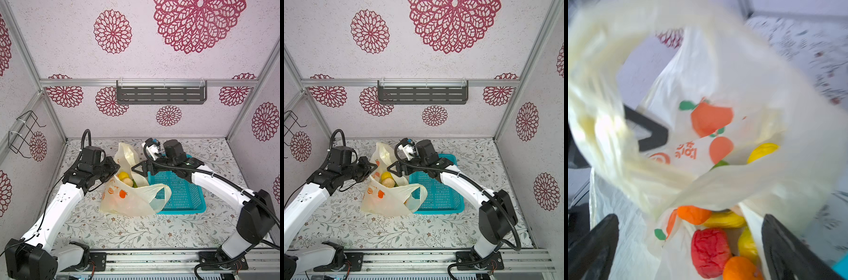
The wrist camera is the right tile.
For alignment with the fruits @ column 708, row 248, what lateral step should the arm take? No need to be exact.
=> Something like 31 mm to the right.
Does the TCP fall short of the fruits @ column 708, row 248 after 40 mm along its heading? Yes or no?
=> Yes
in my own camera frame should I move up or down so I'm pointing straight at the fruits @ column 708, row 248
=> Go down to aim at the fruits @ column 708, row 248.
